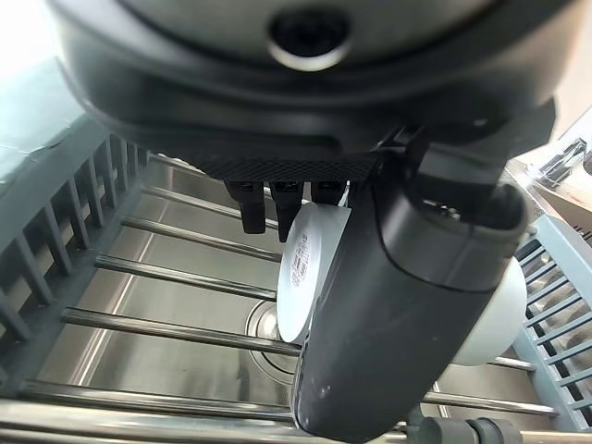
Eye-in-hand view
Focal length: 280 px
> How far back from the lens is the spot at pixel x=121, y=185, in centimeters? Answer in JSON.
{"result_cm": 16.3}
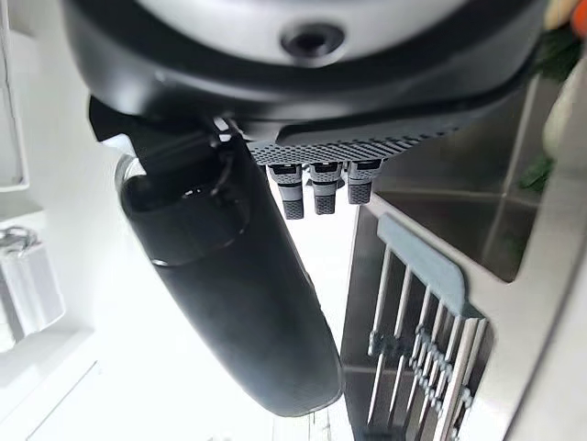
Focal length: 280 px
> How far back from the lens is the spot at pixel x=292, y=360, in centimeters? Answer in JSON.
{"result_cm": 7.2}
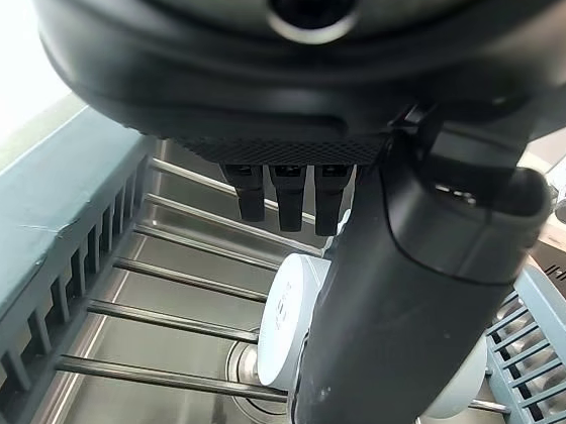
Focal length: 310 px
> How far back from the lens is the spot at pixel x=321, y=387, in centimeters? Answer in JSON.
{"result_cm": 8.4}
